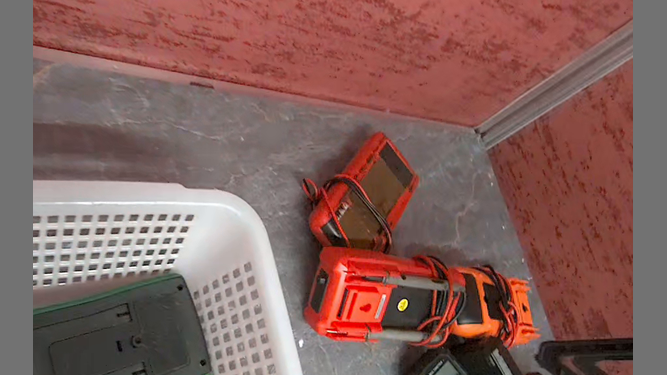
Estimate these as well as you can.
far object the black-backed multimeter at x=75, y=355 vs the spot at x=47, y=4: the spot at x=47, y=4
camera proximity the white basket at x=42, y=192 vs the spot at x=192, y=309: the white basket at x=42, y=192
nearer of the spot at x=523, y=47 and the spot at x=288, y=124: the spot at x=288, y=124
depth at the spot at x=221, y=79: 0.536 m
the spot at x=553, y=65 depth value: 0.752 m
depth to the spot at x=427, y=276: 0.466 m
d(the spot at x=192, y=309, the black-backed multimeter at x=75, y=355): 0.094 m
